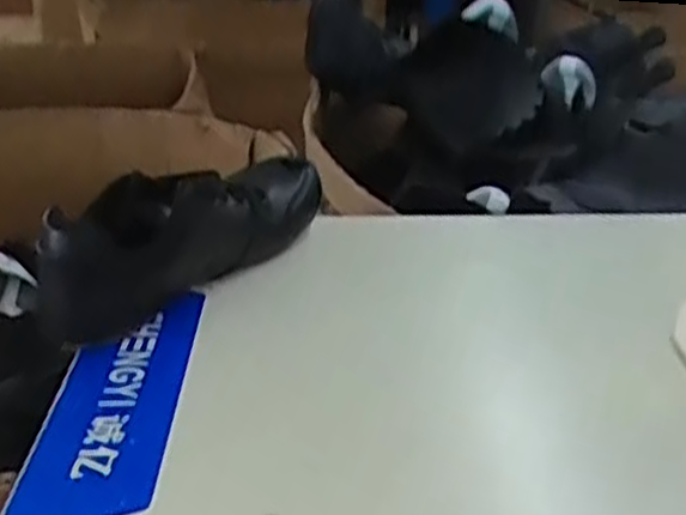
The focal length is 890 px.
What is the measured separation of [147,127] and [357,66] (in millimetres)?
321

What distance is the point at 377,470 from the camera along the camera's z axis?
2.594 feet

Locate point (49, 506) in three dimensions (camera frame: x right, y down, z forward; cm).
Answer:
(-15.6, 13.2, 48.3)

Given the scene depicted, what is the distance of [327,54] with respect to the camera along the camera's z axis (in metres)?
1.188

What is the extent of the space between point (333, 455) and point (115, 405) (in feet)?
0.888

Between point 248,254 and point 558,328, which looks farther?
point 558,328

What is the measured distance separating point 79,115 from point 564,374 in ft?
2.775

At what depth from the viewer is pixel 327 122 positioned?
4.160ft

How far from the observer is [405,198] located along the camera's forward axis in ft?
3.466

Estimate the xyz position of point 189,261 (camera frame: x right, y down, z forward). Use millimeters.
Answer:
(-111, 3, 653)

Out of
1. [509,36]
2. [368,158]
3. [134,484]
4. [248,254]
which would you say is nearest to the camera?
[134,484]

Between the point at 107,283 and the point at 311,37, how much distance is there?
0.683 m

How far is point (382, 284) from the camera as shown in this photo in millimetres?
786

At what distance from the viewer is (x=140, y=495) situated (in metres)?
0.480

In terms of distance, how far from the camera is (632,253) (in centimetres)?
81.4

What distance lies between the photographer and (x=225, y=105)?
6.397 feet

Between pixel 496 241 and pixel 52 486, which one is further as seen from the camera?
pixel 496 241

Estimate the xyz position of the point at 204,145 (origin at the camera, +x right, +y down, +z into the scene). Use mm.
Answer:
(-194, -156, 1256)

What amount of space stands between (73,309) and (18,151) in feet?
2.642

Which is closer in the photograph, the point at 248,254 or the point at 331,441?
the point at 248,254

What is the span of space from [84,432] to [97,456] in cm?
2.7

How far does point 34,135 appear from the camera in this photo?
1.324 m

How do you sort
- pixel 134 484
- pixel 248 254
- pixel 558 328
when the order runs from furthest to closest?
pixel 558 328 → pixel 248 254 → pixel 134 484
